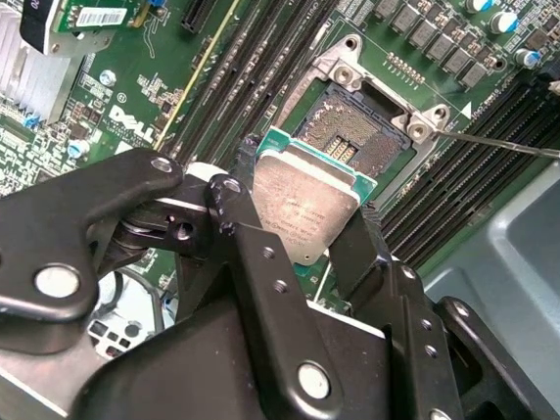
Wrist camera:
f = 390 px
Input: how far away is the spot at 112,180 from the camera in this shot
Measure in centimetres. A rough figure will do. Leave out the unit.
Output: 9
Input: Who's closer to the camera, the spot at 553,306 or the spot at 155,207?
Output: spot at 155,207
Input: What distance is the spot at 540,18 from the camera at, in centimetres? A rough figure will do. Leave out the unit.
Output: 17
